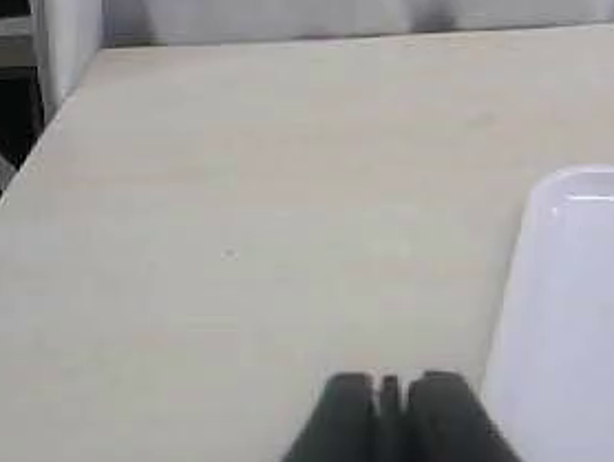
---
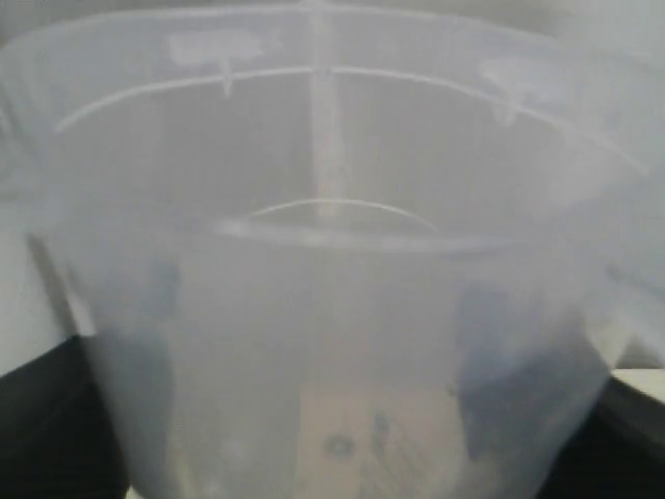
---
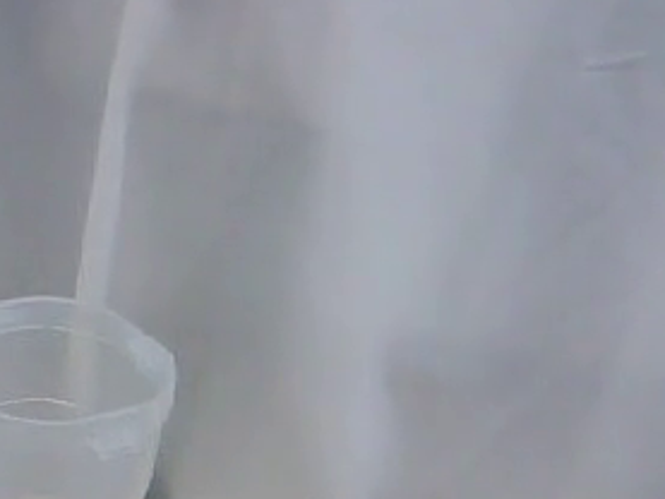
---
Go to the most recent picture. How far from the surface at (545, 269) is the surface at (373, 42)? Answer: Roughly 0.134m in a straight line.
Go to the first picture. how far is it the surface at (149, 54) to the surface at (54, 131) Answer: Somewhere around 0.107m.
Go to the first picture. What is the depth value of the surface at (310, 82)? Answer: 0.644m from the camera.
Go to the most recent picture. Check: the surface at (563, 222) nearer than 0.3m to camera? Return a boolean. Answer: False
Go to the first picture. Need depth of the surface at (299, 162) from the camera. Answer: I'd say 0.561m.
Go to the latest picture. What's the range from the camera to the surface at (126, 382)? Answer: About 0.398m.
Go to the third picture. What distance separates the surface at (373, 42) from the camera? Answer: About 0.489m from the camera.
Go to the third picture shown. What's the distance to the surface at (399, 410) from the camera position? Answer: It's roughly 0.573m from the lens.
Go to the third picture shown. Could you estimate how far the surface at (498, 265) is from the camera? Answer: Roughly 0.542m from the viewpoint.
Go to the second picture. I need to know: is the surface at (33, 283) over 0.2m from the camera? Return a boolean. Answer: True
